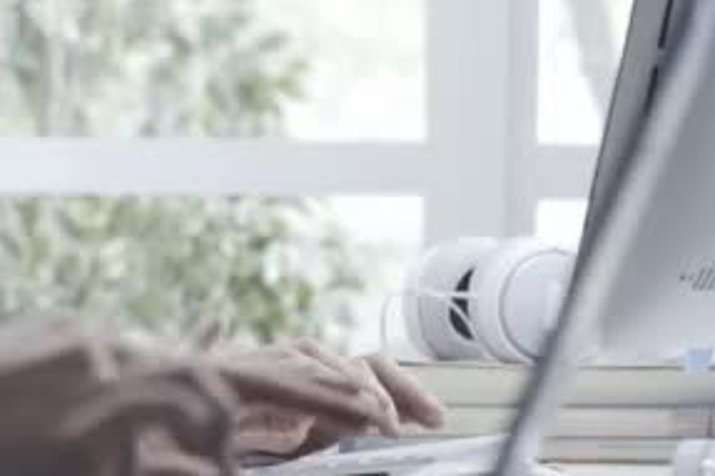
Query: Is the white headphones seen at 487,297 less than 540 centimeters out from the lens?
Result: Yes
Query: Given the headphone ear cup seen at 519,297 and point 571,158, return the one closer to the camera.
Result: The headphone ear cup seen at 519,297, I think.
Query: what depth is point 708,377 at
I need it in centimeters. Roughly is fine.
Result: Around 221 centimeters.
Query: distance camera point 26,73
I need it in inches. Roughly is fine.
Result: About 127 inches.
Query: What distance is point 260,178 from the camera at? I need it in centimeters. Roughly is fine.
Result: Roughly 305 centimeters from the viewpoint.
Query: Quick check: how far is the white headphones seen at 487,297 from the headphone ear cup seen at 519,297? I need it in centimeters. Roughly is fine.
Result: I'd say 3 centimeters.
